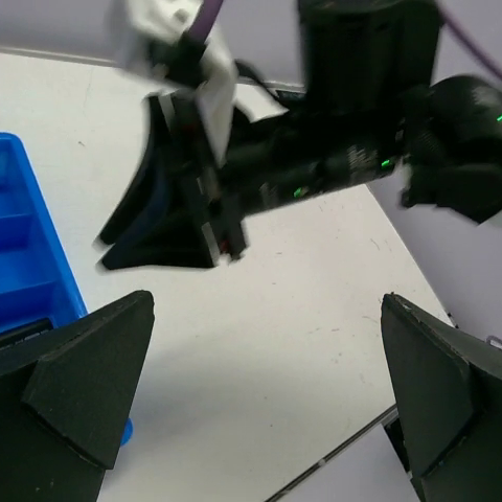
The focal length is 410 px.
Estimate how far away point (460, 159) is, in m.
0.230
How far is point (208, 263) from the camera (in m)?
0.277
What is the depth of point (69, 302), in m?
0.393
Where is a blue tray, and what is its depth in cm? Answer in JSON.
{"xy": [2, 297], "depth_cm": 38.5}
